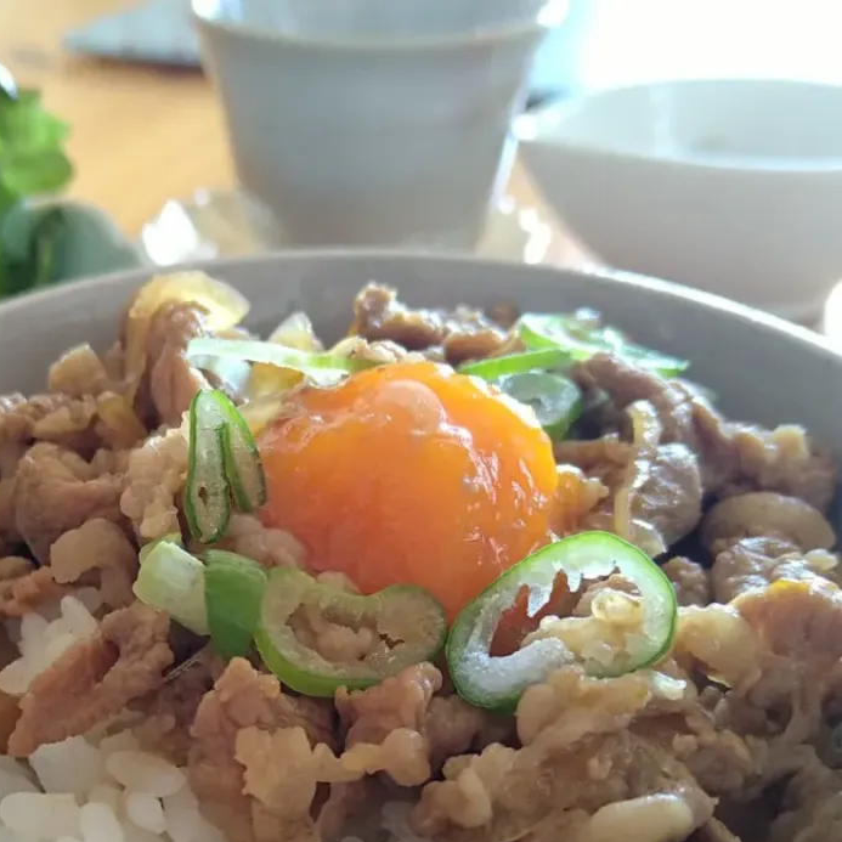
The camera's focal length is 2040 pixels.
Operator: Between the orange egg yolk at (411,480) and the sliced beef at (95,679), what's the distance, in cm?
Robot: Around 5.4 centimetres
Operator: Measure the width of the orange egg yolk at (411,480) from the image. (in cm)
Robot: Around 4.3 centimetres
